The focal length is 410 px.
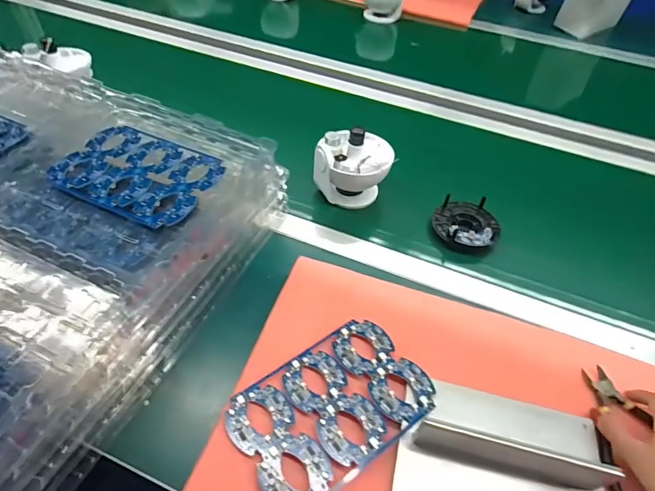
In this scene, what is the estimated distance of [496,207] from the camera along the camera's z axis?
1.528 m

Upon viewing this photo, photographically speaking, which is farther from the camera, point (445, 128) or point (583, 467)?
point (445, 128)

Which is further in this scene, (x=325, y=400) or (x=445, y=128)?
(x=445, y=128)

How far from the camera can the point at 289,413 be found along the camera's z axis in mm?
422

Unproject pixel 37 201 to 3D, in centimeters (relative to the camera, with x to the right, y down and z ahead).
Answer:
(-36.6, -5.4, 52.2)

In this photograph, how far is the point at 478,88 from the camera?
1.570m

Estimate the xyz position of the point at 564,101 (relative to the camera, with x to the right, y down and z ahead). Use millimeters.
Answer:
(794, -481, 1404)

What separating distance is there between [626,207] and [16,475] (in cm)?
145.4

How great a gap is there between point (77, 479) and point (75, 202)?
316 millimetres

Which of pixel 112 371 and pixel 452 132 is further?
pixel 452 132

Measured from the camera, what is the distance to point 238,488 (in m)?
0.379

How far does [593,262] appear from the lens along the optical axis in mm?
1287

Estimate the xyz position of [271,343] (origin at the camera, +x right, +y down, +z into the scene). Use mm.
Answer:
(-69, 121, 497)

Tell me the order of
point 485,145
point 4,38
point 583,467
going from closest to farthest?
1. point 583,467
2. point 4,38
3. point 485,145

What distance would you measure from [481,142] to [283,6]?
2.744 feet

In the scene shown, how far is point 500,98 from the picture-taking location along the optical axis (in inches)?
59.55

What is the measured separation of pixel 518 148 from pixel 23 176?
4.667 ft

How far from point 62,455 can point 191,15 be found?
1417mm

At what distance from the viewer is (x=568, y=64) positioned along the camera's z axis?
1353 millimetres

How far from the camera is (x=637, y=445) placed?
1.277ft

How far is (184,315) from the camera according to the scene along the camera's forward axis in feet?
1.572

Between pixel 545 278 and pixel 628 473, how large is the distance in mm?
1137

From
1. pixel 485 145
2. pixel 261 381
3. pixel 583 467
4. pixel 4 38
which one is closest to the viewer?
pixel 583 467
